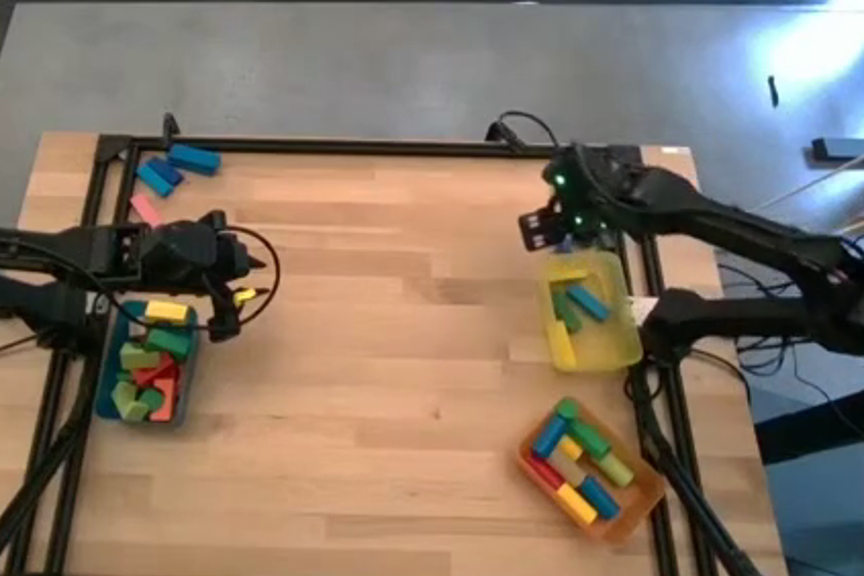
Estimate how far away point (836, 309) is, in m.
0.68
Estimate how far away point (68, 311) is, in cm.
91.6
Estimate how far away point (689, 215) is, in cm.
75.0
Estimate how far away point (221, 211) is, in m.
0.91
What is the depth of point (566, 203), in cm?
93.1
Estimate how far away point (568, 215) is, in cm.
94.0
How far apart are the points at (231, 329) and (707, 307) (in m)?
0.64
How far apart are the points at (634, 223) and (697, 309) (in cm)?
20.3
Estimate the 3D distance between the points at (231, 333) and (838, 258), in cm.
69.9
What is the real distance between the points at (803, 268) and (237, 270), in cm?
63.9
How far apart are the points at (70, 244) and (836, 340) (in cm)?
86.2
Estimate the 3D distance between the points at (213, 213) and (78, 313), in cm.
24.3
